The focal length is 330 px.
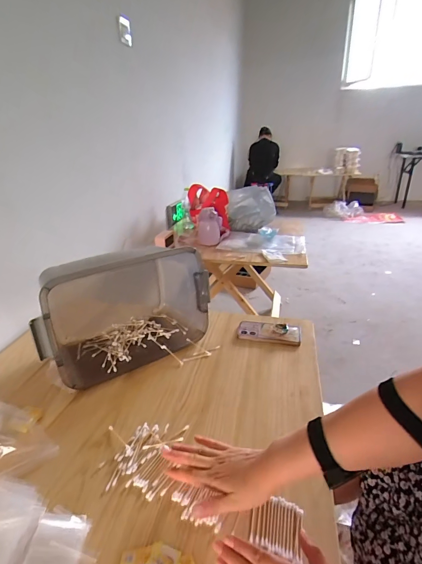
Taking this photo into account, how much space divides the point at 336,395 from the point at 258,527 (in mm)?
1063

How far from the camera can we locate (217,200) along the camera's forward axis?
179.6 cm

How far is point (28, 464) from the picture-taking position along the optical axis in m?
0.54

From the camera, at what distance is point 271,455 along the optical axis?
0.44m

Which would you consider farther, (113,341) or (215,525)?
(113,341)

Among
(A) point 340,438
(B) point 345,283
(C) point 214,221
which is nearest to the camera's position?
(A) point 340,438

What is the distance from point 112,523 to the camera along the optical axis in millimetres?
464

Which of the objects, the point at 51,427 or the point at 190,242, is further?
the point at 190,242

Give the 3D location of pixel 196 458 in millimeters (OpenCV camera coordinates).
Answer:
(-22, 264, 490)

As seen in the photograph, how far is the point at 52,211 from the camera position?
7.704 ft

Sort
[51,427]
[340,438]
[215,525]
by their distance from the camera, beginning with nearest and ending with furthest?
[340,438] < [215,525] < [51,427]

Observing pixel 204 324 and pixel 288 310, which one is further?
pixel 288 310

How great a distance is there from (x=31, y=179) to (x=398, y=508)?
236.1 cm

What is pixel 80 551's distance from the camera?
425mm

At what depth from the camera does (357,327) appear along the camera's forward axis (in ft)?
6.32

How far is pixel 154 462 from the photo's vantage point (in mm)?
542

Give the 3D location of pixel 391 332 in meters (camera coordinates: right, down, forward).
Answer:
(1.042, 0.292, 1.893)

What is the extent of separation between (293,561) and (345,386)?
111.9cm

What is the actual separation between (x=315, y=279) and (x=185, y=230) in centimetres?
115.1

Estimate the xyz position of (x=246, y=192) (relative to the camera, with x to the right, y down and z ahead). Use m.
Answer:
(0.204, -0.514, 1.891)

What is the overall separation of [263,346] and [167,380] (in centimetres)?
25.4

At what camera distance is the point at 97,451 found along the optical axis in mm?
560

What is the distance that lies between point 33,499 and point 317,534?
40.6 centimetres
